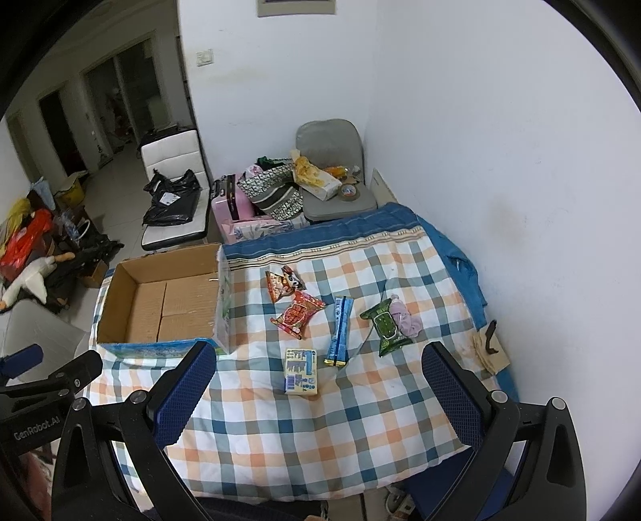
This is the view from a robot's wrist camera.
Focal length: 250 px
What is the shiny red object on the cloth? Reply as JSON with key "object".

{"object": "snack packet"}

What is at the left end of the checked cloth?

It is an open, empty cardboard box.

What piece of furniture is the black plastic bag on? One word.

Chair

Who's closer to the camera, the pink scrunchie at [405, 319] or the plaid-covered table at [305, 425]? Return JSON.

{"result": "plaid-covered table"}

